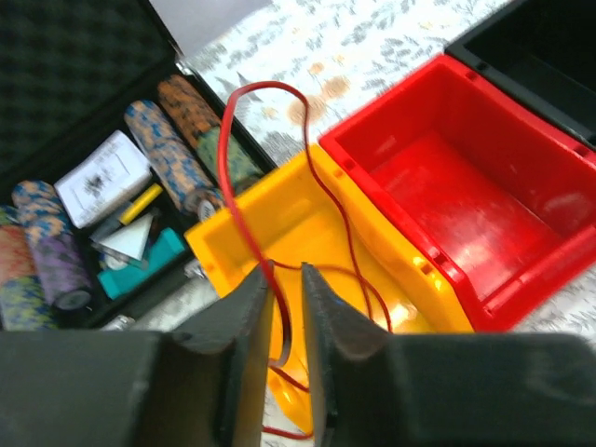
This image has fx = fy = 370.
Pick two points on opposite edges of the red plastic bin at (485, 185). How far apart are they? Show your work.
Actual size ≈ 17.8 cm
Opposite edges: (402, 82), (568, 280)
Size in the image = sqrt((568 - 402)^2 + (280 - 82)^2) = 258 px
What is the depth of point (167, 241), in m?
0.33
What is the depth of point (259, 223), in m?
0.29
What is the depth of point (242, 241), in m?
0.30
